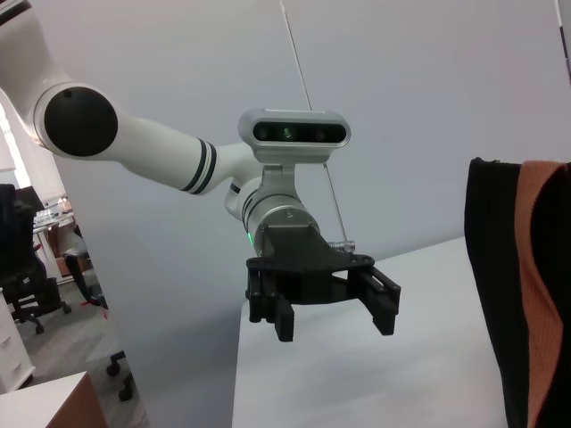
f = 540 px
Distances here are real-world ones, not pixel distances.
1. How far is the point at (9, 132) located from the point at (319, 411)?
4065 mm
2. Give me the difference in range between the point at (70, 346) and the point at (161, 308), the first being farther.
2075 mm
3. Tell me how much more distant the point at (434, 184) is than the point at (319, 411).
398 mm
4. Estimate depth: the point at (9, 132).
3913 mm
